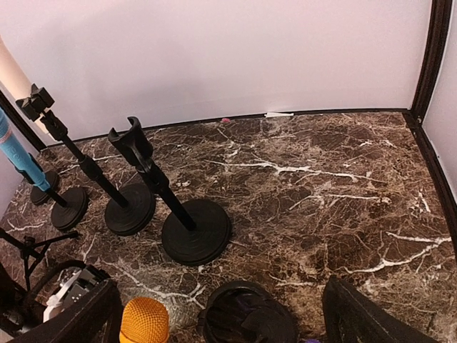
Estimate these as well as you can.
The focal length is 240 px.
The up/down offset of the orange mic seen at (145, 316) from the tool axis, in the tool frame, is 4.4 in down.
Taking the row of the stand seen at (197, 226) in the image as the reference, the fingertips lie below it.
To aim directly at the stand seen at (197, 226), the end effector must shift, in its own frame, down.
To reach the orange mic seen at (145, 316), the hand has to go left.
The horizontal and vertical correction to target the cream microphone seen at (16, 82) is 10.9 in left and 3.8 in up.
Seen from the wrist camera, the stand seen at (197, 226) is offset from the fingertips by 1.5 in left.
